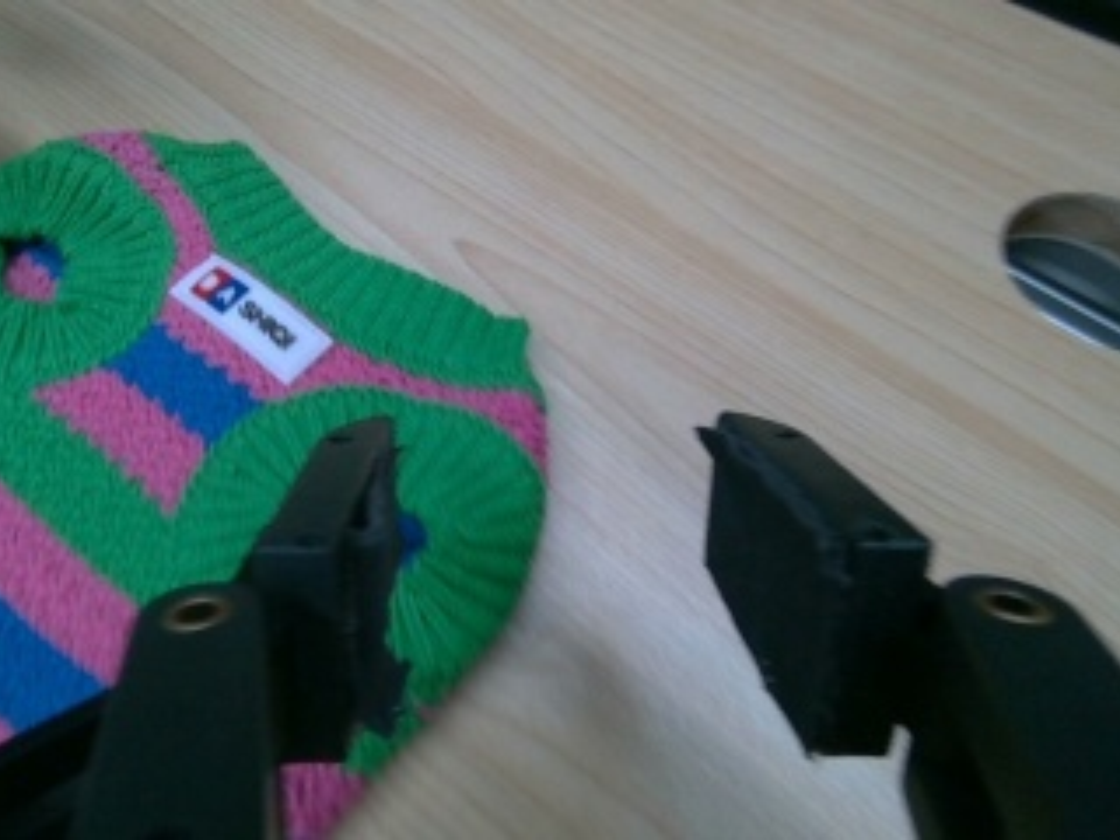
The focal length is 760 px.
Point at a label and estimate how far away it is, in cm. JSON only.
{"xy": [236, 302], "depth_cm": 17.0}
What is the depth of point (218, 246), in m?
0.18
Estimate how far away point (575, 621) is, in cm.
14.4
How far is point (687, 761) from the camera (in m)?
0.13
